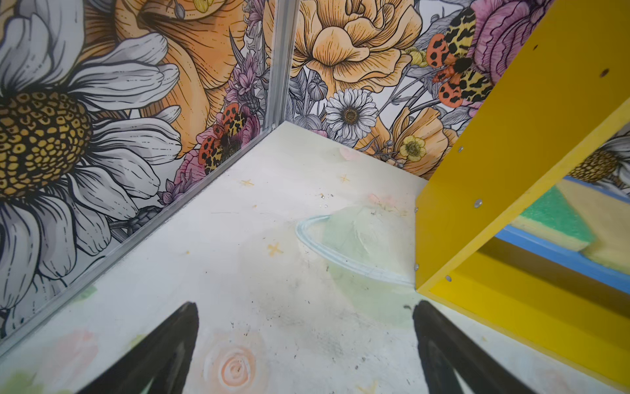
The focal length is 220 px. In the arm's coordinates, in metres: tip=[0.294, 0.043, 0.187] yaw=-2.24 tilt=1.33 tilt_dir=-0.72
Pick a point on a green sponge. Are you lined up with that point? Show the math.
Green sponge: pixel (550, 219)
Where the gripper would land if lowered vertically: below the image
Error right in the image ≈ 0.235 m
Error up in the image ≈ 0.098 m
Image right, in the arm's axes = (cos(yaw), sin(yaw)) = (cos(-2.24), sin(-2.24)) = (-0.620, -0.784)
Image up, in the arm's axes = (-sin(yaw), cos(yaw)) = (0.784, -0.620)
Move = error right · image right + error up · image up = 0.235 · (-0.620, -0.784) + 0.098 · (0.784, -0.620) = (-0.069, -0.245) m
Goal = tip + move = (0.294, 0.043) + (-0.069, -0.245) = (0.225, -0.202) m
Distance to move = √((-0.069)² + (-0.245)²) = 0.255 m
Lined up (within 0.02 m)? 0.255 ≥ 0.02, so no
